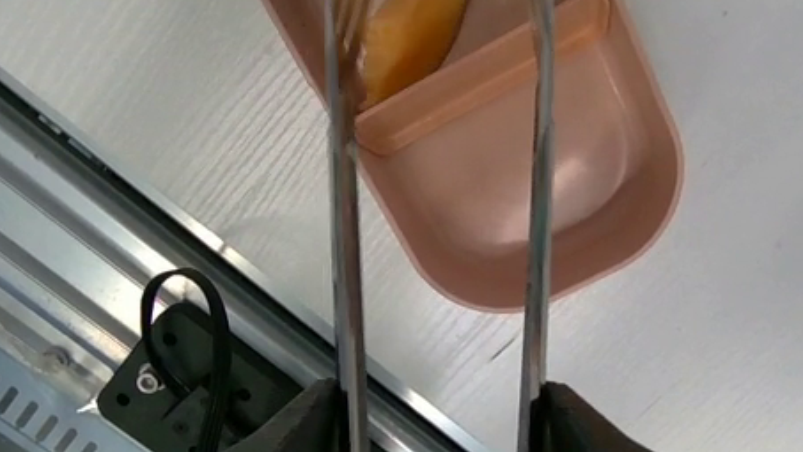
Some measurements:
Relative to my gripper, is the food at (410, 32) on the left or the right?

left

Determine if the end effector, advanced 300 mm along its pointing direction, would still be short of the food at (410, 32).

nope

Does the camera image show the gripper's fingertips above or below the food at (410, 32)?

below

